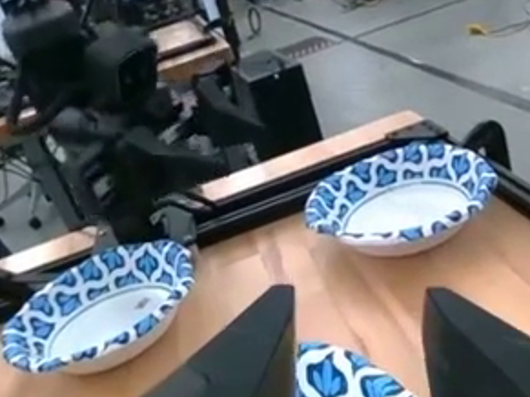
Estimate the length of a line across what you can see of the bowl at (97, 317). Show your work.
Actual span: about 17.6 cm
Edge pixels: (11, 364), (192, 261)
Span in pixels = sqrt((192 - 11)^2 + (364 - 261)^2) = 208 px
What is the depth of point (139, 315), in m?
0.586
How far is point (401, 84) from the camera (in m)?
3.671
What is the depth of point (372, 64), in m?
4.291
